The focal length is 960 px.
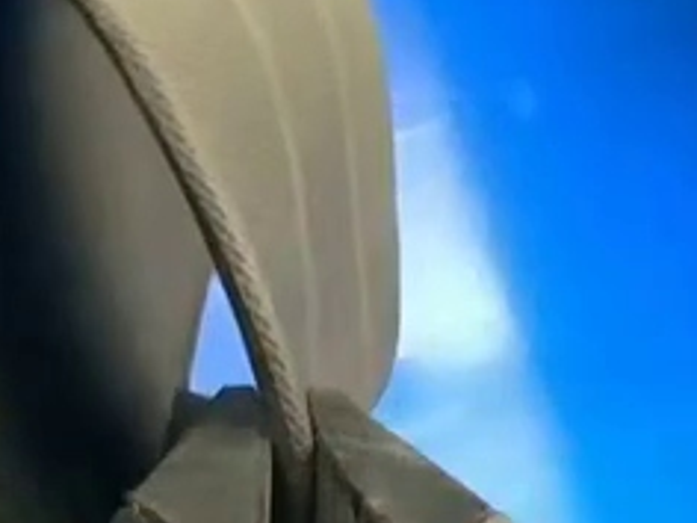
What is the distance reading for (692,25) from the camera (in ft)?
1.251

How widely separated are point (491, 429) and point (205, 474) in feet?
0.794

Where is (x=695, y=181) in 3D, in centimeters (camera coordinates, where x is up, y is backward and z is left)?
(2.9, -37.5, -12.4)

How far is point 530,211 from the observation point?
0.331m

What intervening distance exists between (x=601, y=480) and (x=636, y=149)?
0.383 feet

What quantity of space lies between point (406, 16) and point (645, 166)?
0.362 feet

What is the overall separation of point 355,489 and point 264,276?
0.025m

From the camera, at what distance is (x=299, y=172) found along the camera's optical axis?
0.111 m

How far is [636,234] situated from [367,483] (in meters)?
0.295

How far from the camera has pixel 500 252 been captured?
0.322 meters

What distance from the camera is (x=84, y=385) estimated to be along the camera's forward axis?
0.127 meters

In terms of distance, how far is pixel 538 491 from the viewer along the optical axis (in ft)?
1.051

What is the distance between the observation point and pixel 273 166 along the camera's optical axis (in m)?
0.103

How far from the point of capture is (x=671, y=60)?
374 millimetres

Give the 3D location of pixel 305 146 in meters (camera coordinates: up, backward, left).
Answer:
(0.014, -0.114, 0.005)

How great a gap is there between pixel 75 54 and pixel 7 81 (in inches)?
0.46

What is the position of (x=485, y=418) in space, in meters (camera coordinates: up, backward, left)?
(-0.049, -0.312, -0.041)

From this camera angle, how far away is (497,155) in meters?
0.326
